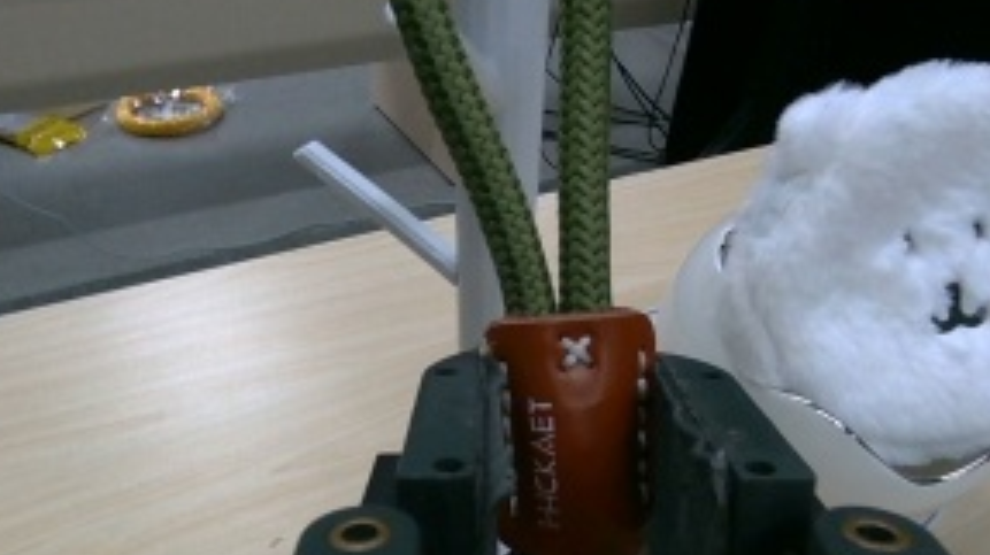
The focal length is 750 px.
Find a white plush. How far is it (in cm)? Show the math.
Location: (943, 187)
Endpoints: (893, 78), (947, 457)
Size in pixels = √((947 − 893)² + (457 − 78)²) = 383 px
True size ≈ 12.1 cm
Depth = focal length × true size ÷ size in pixels = 750 × 12.1 ÷ 383 = 23.7 cm
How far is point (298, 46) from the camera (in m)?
1.382
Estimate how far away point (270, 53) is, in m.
1.366
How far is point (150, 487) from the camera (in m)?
0.305
